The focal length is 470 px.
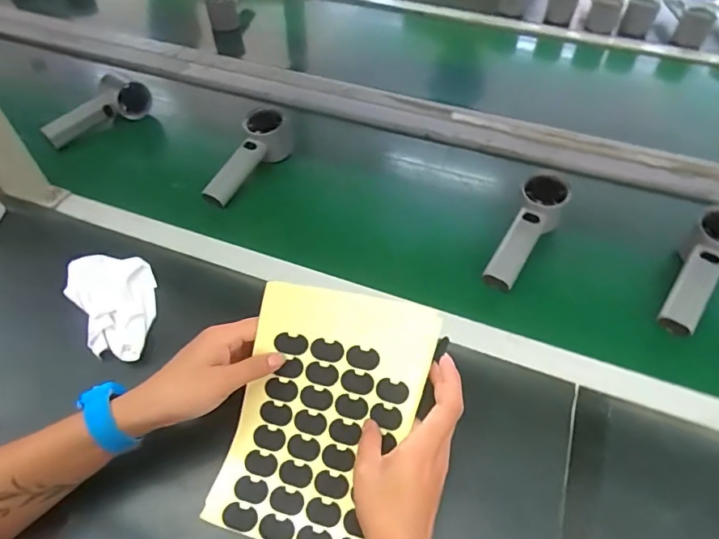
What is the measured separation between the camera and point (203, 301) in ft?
1.735

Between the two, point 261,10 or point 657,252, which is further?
point 261,10

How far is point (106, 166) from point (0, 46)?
47.8cm

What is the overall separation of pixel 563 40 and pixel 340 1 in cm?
49.3

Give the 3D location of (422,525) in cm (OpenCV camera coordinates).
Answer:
(4.5, 18.2, 32.8)

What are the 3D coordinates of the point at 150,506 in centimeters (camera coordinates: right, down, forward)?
(-18.0, 20.3, 40.0)

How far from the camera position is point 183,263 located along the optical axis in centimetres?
55.5

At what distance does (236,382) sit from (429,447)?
6.36 inches

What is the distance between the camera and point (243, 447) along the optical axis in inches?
16.29

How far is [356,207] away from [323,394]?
0.290 meters

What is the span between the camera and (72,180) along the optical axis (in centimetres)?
66.5

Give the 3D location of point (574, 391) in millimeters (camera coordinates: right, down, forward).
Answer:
(204, 115, 437)

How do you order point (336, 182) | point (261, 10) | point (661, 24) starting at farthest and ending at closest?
point (261, 10) > point (661, 24) > point (336, 182)

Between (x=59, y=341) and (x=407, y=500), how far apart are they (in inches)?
19.34

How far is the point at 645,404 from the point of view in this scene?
0.427m

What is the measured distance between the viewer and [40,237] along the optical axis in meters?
0.585

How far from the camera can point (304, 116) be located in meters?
0.786

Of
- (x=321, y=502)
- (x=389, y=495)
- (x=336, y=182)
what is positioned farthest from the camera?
(x=336, y=182)

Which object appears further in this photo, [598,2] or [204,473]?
[598,2]

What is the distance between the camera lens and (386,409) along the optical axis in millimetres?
401

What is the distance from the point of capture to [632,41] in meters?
0.935

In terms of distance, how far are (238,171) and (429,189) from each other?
259 millimetres

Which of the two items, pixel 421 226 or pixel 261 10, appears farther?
pixel 261 10
